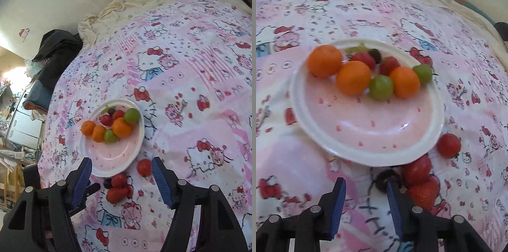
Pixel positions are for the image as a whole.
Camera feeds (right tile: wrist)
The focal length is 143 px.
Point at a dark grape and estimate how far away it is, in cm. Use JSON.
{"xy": [383, 180], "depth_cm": 13.8}
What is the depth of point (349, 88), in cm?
14.9
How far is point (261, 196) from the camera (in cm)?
10.1
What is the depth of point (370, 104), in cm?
17.6
